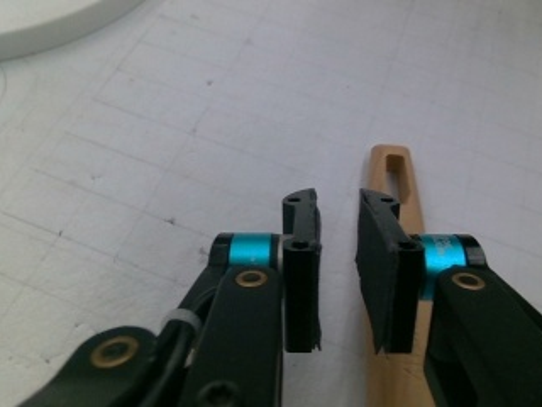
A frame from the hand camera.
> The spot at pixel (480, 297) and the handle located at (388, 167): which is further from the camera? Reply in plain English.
Between the spot at pixel (480, 297) and the handle located at (388, 167), the object deeper in the scene is the handle located at (388, 167).
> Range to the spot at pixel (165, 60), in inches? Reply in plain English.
The spot at pixel (165, 60) lies at roughly 7.0 inches from the camera.
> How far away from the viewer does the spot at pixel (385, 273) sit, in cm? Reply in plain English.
In this image, the depth of the spot at pixel (385, 273) is roughly 7.4 centimetres.
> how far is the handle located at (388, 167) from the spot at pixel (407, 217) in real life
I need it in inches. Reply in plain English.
The distance from the spot at pixel (407, 217) to the handle located at (388, 167) is 1.4 inches.
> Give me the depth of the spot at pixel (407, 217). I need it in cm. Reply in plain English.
The z-distance from the camera to the spot at pixel (407, 217) is 12.1 centimetres.
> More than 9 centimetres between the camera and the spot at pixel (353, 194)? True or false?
true
